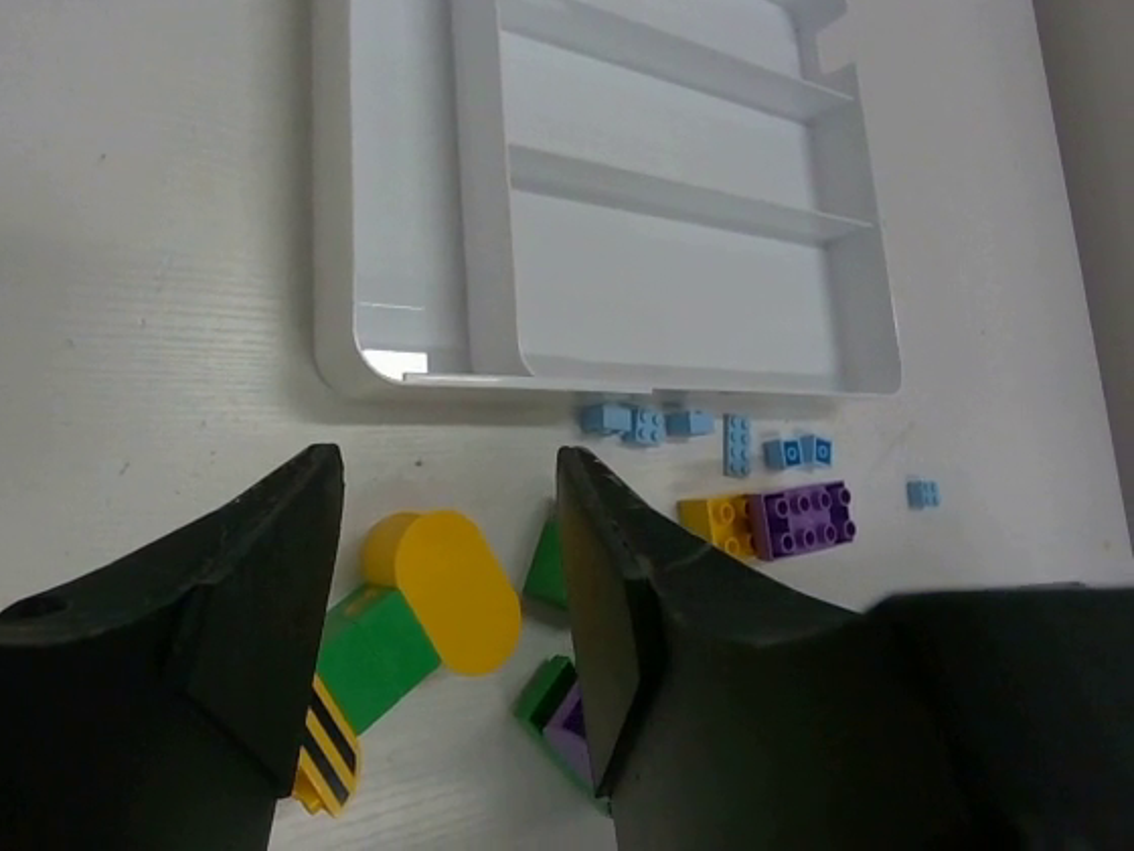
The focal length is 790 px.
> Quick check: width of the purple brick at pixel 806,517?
3.0 centimeters.
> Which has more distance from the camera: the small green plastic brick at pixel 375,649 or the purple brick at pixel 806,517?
The purple brick.
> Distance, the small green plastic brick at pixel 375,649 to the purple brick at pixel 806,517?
22.3 centimeters.
